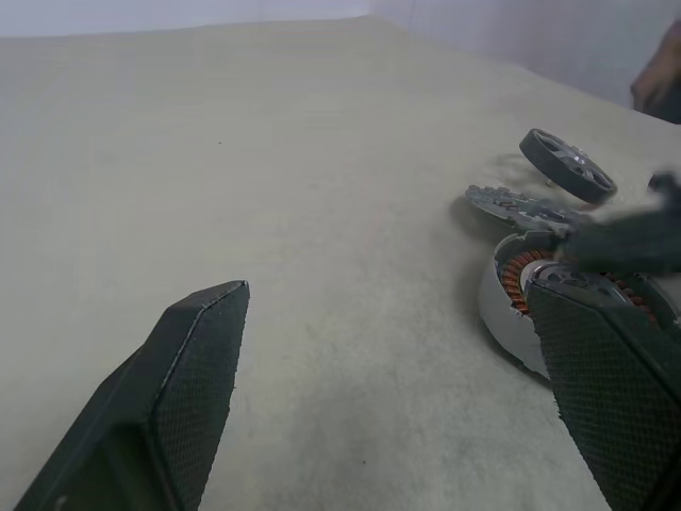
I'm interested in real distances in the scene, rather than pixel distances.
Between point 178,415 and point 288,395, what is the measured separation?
0.315 feet

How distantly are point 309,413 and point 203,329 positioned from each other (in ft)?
0.294

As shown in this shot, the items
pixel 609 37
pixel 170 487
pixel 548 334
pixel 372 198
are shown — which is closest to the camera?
pixel 170 487

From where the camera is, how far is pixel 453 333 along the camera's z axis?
0.188 m

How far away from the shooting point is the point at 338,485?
0.438 ft

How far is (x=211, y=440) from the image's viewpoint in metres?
0.075

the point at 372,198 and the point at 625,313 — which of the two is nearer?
the point at 625,313

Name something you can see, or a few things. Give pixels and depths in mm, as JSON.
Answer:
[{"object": "flat grey toothed-edge disc", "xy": [511, 203], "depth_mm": 256}]

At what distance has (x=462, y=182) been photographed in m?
0.295

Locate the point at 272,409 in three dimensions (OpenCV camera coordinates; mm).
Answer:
(-24, 55, 150)

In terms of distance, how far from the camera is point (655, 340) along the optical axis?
0.220 ft

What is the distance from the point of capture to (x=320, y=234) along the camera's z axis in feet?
0.756

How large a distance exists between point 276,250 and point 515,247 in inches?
4.78

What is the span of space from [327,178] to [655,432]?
9.31 inches

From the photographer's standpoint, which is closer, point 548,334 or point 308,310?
point 548,334

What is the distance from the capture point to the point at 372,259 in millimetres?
220

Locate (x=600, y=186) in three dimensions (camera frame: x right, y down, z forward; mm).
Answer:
(176, -47, 280)

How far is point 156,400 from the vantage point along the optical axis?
0.059m
